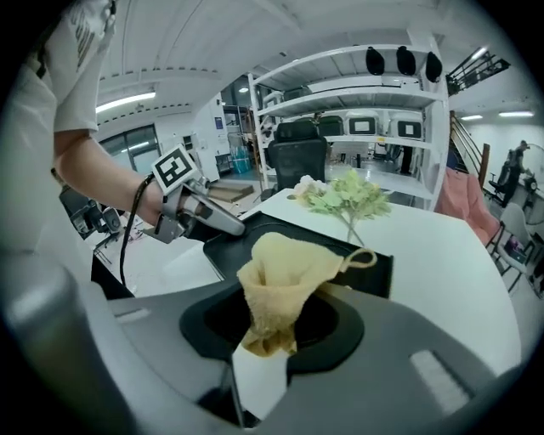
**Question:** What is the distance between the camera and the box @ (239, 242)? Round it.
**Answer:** Estimated at 8 inches.

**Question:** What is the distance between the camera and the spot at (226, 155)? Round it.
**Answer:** Estimated at 173 inches.

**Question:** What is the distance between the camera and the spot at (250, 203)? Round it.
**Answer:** Estimated at 100 inches.

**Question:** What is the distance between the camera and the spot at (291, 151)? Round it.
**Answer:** Estimated at 42 inches.

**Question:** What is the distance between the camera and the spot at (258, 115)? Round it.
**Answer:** Estimated at 55 inches.

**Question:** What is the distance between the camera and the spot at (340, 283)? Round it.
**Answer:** Estimated at 5 inches.

